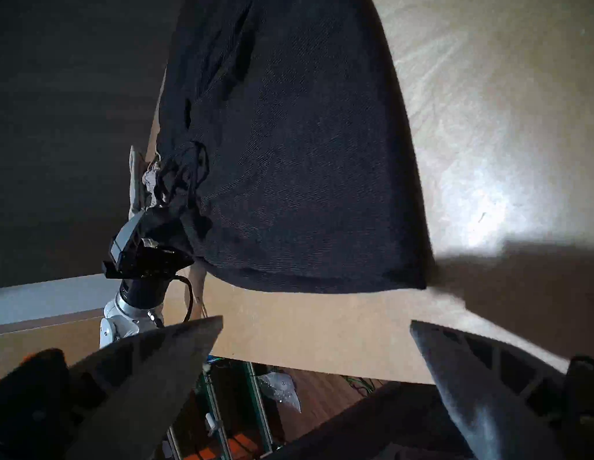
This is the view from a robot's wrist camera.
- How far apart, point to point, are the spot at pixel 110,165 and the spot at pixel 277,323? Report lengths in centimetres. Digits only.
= 183.6
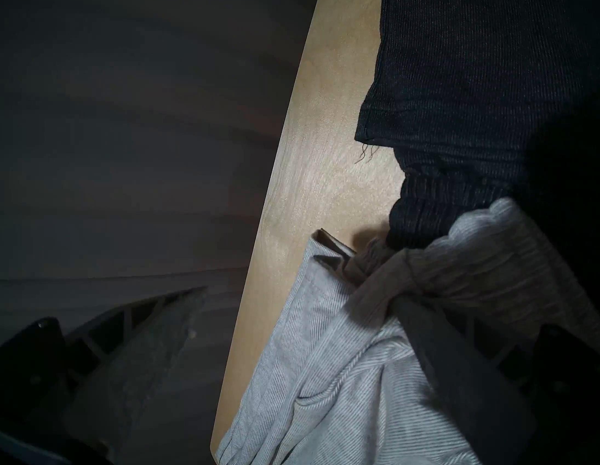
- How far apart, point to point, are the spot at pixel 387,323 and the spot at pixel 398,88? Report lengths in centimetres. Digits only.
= 13.1
